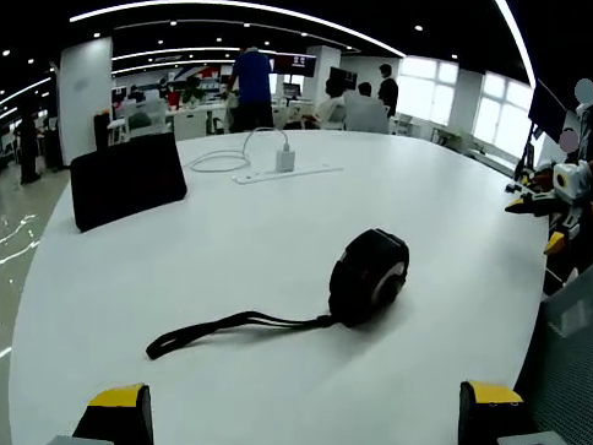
Please determine whether the surface at (156,82) is closer to the camera than the surface at (315,421). (Y/N)
N.

Depth of the surface at (212,231) from the viewer?
Measured from the camera, the surface at (212,231) is 38.5 cm away.

how far apart the surface at (479,329) and the surface at (445,265)
From the surface at (479,329) to the surface at (445,265) it is 12.9 cm.

Does the surface at (479,329) fall at a range of less than 50 cm from the camera? (Y/N)
Y.

depth from camera for the surface at (420,283)
The surface at (420,283) is at a depth of 30.9 cm.

What's the depth of the surface at (445,265) in this frame?
Measured from the camera, the surface at (445,265) is 35.1 cm away.

What distance separates the surface at (221,254) from the camera?
In this image, the depth of the surface at (221,254) is roughly 33.5 cm.

